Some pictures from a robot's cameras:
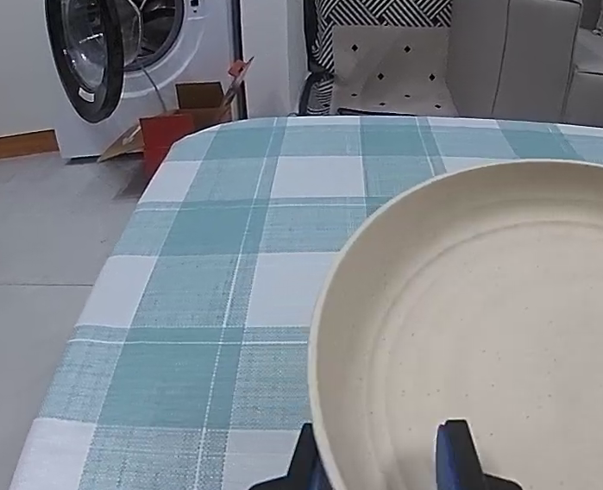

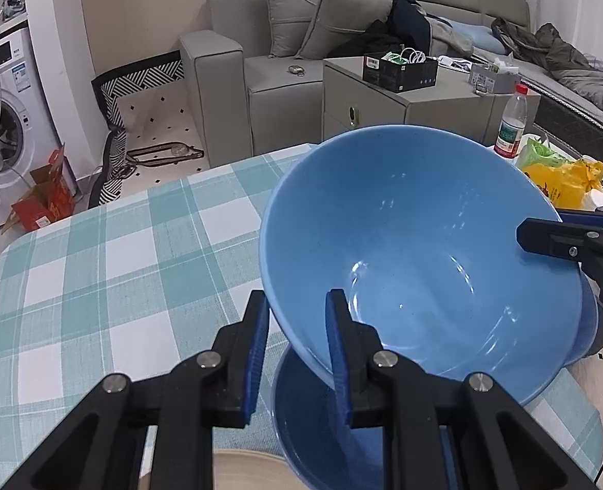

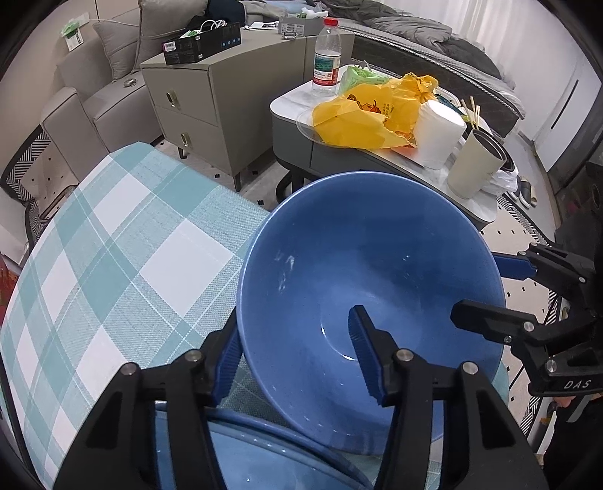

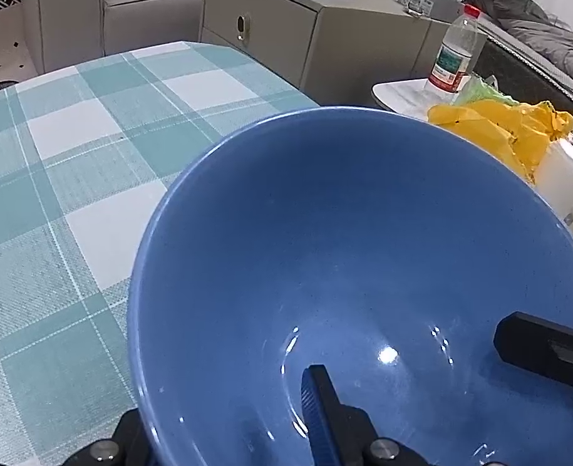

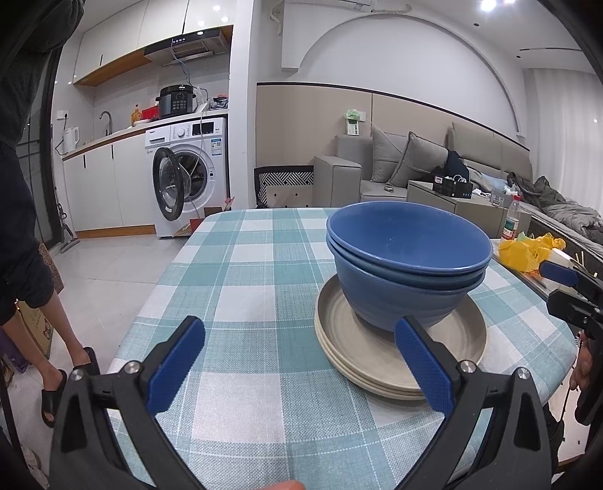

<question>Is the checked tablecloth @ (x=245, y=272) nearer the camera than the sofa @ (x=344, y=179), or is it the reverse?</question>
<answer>checked tablecloth</answer>
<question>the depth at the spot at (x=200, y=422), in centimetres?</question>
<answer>13.9</answer>
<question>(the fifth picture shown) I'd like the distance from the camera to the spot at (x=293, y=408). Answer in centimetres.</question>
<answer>16.2</answer>
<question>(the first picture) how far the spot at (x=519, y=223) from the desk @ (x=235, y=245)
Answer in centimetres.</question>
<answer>23.3</answer>
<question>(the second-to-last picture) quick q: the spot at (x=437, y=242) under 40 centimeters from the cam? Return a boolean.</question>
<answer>True</answer>
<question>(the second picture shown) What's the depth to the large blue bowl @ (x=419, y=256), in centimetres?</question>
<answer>20.1</answer>
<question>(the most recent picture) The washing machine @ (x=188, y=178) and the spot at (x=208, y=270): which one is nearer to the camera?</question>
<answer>spot at (x=208, y=270)</answer>
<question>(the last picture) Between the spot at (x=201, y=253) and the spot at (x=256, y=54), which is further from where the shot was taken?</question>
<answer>spot at (x=256, y=54)</answer>
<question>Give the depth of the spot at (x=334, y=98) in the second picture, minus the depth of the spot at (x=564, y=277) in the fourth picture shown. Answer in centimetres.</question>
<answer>79.5</answer>
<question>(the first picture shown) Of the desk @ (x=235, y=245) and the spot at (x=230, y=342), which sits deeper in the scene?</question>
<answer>desk @ (x=235, y=245)</answer>
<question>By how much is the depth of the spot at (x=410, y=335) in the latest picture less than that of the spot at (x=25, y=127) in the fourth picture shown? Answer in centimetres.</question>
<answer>19.9</answer>
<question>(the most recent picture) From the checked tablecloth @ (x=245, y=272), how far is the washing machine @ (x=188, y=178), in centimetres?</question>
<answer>118.4</answer>
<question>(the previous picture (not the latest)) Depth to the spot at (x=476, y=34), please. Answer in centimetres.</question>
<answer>61.9</answer>
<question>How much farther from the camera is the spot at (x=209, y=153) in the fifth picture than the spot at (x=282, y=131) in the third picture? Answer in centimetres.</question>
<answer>83.8</answer>
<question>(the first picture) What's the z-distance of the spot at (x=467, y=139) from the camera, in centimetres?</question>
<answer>50.7</answer>
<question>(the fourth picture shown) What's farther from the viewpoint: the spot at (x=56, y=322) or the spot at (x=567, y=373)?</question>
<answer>spot at (x=56, y=322)</answer>
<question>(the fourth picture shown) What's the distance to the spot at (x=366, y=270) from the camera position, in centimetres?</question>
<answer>17.6</answer>
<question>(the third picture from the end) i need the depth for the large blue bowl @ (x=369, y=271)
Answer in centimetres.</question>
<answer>18.1</answer>
